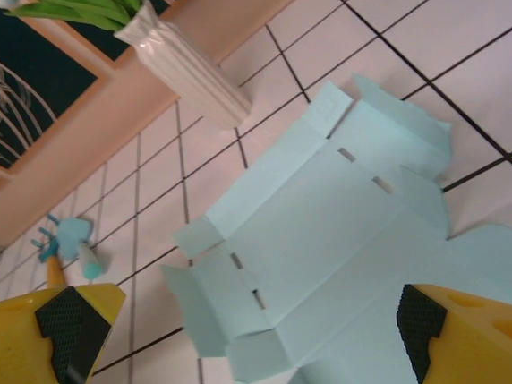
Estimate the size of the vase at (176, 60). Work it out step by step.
Real size ≈ 17.9 cm
Edges: (132, 18), (240, 122)
Size in pixels = √((240 - 132)² + (122 - 18)²) = 150 px
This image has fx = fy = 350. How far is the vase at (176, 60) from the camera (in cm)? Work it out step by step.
Distance from the camera = focal length × real size / size in pixels = 350 × 17.9 / 150 = 41.8 cm
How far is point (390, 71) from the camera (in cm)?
34.9
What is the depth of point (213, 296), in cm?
35.5
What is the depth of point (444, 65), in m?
0.312
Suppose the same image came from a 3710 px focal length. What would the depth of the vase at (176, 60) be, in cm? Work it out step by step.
Distance from the camera = focal length × real size / size in pixels = 3710 × 17.9 / 150 = 442.7 cm
